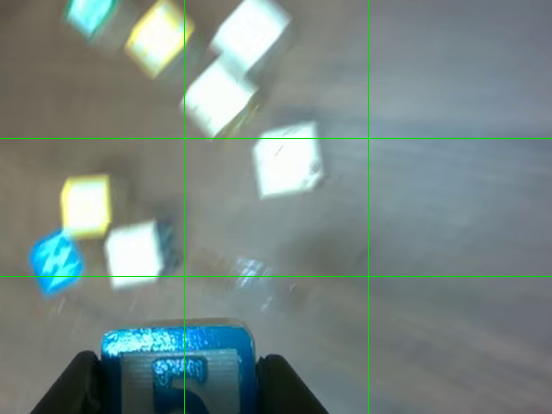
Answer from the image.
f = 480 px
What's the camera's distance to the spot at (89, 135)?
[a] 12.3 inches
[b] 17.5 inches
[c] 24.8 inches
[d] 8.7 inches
a
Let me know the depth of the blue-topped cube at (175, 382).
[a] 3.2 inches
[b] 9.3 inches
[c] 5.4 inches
a
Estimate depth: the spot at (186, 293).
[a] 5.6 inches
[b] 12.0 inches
b
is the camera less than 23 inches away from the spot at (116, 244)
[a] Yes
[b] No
a
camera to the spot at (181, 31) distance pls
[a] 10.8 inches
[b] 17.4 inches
a
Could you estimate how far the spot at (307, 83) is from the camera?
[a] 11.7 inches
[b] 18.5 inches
a
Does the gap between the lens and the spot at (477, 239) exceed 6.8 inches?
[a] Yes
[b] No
a
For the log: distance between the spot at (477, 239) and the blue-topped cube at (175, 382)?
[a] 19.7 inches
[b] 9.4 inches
b
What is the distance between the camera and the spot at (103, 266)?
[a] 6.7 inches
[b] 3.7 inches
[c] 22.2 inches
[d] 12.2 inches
d
